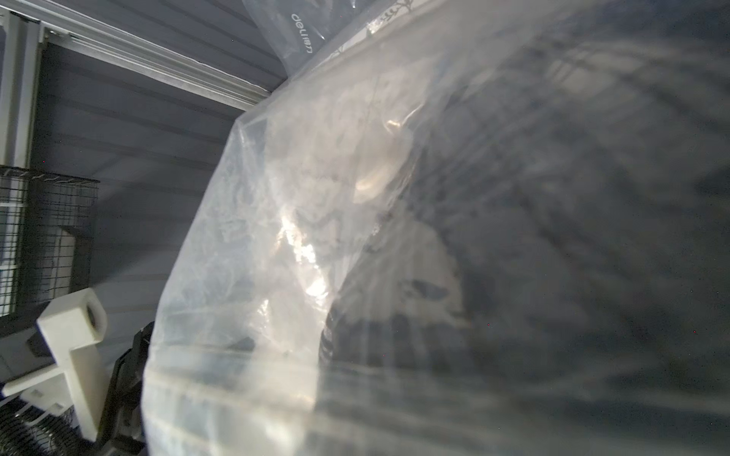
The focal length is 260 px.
As far as I can tell, the point at (186,92) is 0.51 m from the camera.
Seen from the camera, the point at (103,109) lies at a depth of 0.44 m.
Between the point at (330,417) and the point at (140,51), the lens is nearest to the point at (330,417).
The straight-line distance between the point at (186,92) and the point at (127,203) is 0.23 m.
The distance from the point at (103,109) to the point at (89,64) is 0.07 m.
The photo places the point at (127,203) at a depth of 0.47 m.
The camera sees the point at (166,152) at a depth of 0.50 m.
